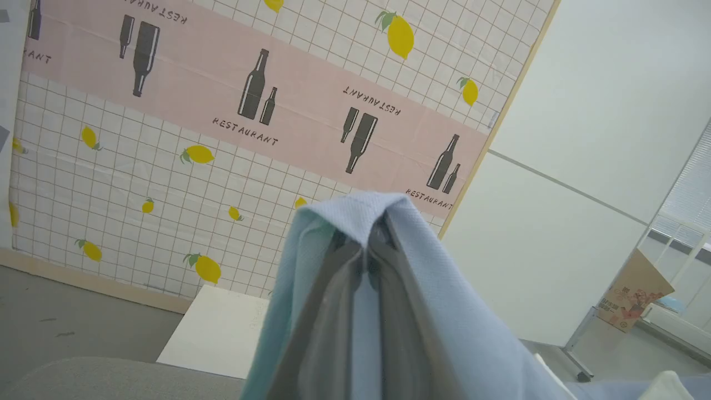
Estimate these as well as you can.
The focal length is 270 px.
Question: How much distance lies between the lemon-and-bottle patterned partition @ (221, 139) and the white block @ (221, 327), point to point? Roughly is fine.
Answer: about 53 cm

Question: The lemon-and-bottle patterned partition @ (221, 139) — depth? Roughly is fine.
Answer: about 73 cm

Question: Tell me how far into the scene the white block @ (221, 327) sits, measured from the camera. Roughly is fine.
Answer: about 74 cm

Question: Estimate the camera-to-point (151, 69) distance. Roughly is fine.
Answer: about 65 cm

